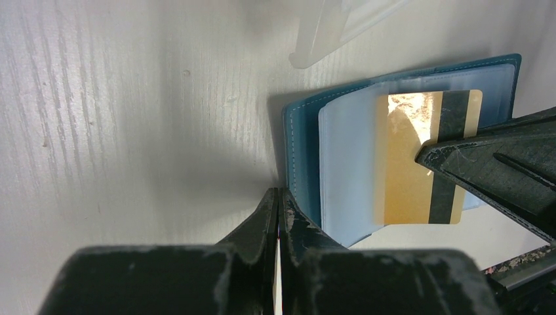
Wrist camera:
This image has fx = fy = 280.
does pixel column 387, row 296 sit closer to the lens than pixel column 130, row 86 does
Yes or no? Yes.
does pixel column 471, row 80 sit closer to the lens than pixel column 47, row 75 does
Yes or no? No.
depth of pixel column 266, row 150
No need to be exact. Roughly 6 in.
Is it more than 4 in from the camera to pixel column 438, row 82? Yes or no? Yes.
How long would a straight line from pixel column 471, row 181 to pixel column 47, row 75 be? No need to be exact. Roughly 8 in.
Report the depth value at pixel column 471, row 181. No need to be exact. Roughly 6 in.
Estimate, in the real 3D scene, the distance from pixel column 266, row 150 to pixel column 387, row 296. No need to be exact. Roughly 5 in.
